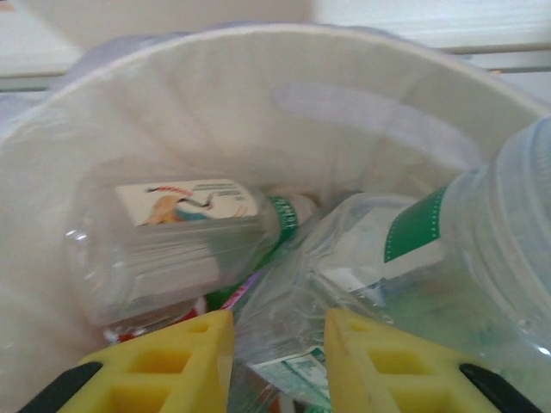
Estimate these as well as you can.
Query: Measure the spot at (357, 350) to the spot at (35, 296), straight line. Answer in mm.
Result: 169mm
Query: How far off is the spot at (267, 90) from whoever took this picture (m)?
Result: 0.140m
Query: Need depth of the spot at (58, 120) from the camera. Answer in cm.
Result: 12.9cm
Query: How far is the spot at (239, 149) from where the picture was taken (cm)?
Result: 18.6cm
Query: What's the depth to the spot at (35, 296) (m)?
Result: 0.168m
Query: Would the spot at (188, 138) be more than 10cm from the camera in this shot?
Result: yes
